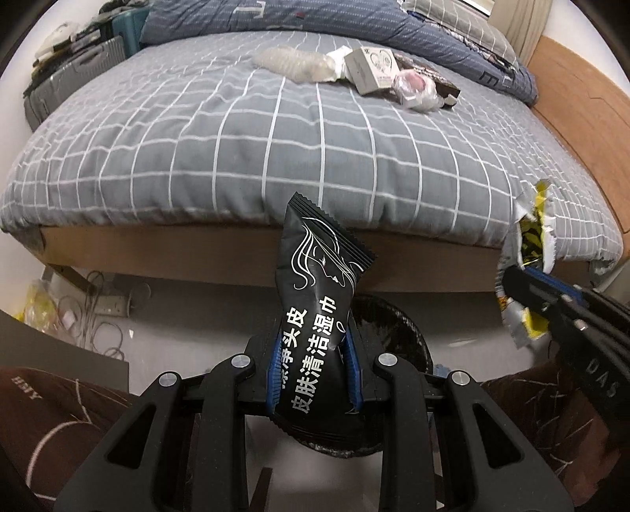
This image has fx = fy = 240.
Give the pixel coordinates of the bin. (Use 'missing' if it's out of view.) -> (394,327)
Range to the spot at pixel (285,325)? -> Approx. 95 millimeters
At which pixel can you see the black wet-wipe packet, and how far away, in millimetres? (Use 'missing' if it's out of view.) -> (321,299), 100 millimeters
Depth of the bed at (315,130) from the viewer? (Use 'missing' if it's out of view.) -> Approx. 206 millimeters
